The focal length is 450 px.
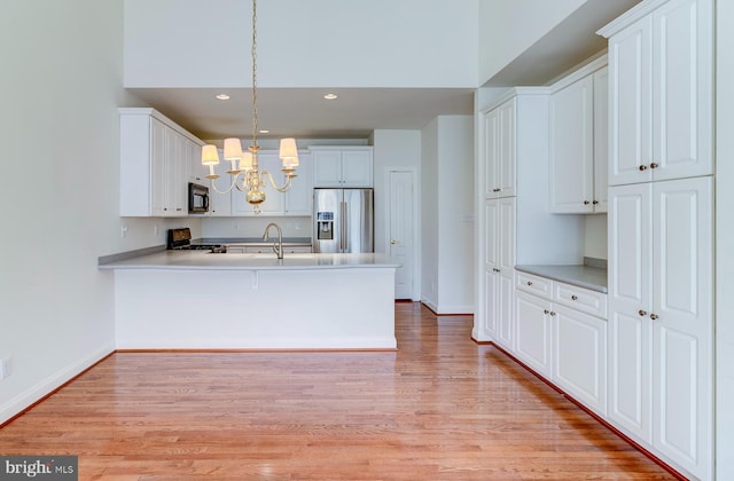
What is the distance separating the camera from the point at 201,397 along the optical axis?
10.1ft

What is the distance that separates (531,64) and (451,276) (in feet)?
9.30

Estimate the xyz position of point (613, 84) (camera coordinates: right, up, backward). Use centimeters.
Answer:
(136, 86, -246)

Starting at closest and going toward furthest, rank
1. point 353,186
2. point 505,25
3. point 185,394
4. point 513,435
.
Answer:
point 513,435, point 185,394, point 505,25, point 353,186

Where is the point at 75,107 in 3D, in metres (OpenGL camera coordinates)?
(-2.25, 1.03, -3.45)

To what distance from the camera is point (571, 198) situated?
342 cm

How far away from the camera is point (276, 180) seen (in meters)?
6.83

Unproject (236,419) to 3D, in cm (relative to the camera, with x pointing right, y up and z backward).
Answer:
(-80, -110, -274)

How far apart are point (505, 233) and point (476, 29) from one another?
2.03m

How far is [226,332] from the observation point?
4.20m

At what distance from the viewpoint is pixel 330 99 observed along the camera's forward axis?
187 inches

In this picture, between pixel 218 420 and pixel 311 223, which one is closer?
pixel 218 420

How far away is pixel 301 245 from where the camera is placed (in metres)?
6.76

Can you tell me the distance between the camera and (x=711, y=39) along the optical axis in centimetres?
186

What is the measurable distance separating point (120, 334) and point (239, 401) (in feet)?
6.14

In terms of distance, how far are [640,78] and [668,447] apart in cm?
180

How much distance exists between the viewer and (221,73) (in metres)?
4.25

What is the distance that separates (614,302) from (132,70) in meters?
4.47

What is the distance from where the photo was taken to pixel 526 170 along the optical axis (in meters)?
3.74

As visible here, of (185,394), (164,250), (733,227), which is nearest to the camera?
(733,227)

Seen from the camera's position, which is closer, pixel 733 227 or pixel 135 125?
pixel 733 227

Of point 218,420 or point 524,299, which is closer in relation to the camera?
point 218,420

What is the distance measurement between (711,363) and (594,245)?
1883 mm
